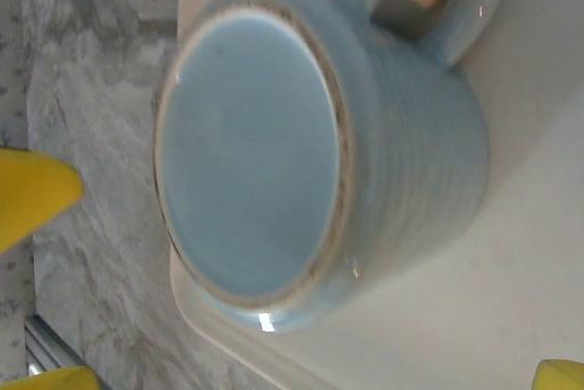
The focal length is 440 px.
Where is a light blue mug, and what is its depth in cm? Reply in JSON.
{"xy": [322, 142], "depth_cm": 10.6}
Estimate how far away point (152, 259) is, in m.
0.348
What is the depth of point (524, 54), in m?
0.151
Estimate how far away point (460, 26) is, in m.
0.153
